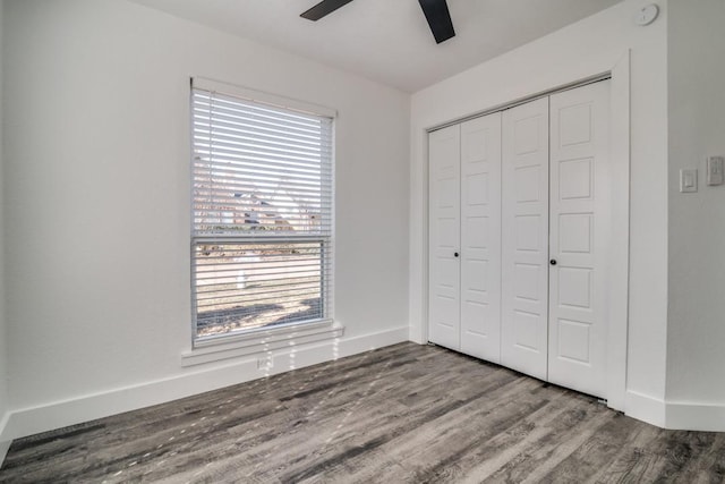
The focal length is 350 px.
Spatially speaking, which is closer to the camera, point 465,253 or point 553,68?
point 553,68

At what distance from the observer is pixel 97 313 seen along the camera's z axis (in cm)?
223

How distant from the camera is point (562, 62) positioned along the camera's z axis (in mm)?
2604

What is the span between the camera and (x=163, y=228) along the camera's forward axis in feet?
8.00

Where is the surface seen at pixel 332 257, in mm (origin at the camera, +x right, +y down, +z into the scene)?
(-280, 148, 3262)

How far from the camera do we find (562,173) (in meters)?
2.66

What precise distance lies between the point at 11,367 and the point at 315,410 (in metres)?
1.78

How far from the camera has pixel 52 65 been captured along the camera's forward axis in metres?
2.09

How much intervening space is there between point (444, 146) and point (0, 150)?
10.9 feet

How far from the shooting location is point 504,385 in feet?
8.93

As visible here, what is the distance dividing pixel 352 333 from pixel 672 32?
3.19 meters

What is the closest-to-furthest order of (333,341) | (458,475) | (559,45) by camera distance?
(458,475) < (559,45) < (333,341)

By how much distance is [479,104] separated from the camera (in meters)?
3.15

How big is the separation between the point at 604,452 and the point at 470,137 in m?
2.58

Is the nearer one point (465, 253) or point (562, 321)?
point (562, 321)

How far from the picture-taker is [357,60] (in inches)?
122

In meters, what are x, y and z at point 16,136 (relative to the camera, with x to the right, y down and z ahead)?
(-1.99, -0.60, 2.01)

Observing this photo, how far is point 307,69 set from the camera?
10.1ft

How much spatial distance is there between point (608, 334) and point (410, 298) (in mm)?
1867

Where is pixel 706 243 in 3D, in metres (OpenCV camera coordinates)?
(2.03, 0.01, 2.06)

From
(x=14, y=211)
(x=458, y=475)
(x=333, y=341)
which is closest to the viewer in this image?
(x=458, y=475)

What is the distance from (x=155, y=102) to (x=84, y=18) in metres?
0.57

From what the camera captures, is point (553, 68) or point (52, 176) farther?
point (553, 68)
